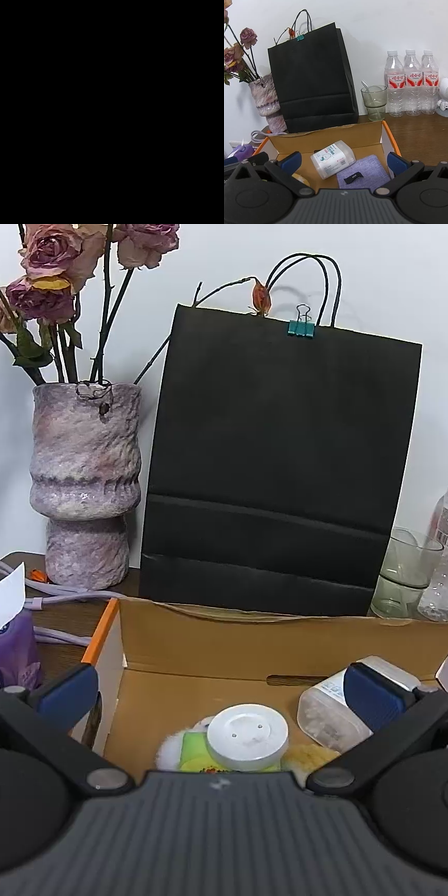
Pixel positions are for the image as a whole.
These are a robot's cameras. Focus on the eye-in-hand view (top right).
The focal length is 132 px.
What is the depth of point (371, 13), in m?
0.31
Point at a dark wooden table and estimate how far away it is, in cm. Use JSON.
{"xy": [432, 135], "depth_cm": 30.9}
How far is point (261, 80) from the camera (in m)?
0.38
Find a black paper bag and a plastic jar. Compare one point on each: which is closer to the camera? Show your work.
Black paper bag: at (312, 79), depth ≈ 35.9 cm
Plastic jar: at (333, 159), depth ≈ 25.3 cm
Comparison: 25.3 < 35.9
Closer: plastic jar
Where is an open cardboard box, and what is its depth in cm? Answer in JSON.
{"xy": [326, 137], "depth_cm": 32.5}
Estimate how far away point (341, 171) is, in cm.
27.1
